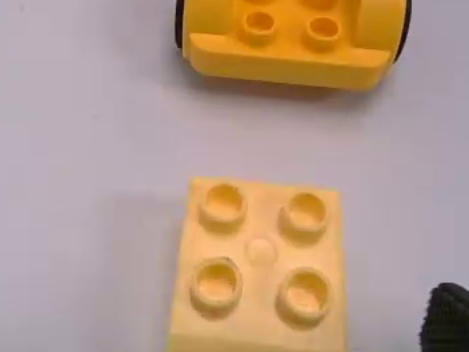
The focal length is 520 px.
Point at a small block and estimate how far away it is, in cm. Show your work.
Pixel: (259, 335)
Edge pixels: (170, 309), (346, 316)
Apparent size = √((346 − 170)² + (316 − 309)²) = 176 px
Real size ≈ 3.2 cm
Distance from the camera = focal length × real size ÷ apparent size = 520 × 3.2 ÷ 176 = 9.5 cm
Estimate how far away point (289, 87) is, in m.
0.152
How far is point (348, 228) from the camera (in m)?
0.127
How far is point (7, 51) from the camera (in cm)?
16.0
